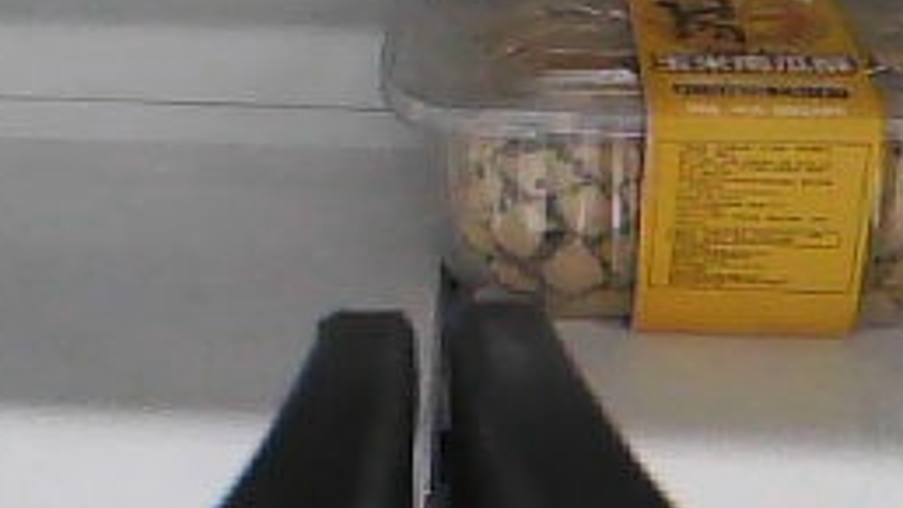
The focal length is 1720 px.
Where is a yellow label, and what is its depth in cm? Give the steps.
Pixel: (740, 138)
Edges: (645, 150), (887, 150)
Size in pixels = 887 - 645 = 242 px
Real size: about 7.3 cm
Distance from the camera = focal length * real size / size in pixels = 1720 * 7.3 / 242 = 51.9 cm
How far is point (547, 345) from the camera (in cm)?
10.8
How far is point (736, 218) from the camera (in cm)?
54.6
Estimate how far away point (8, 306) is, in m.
0.600
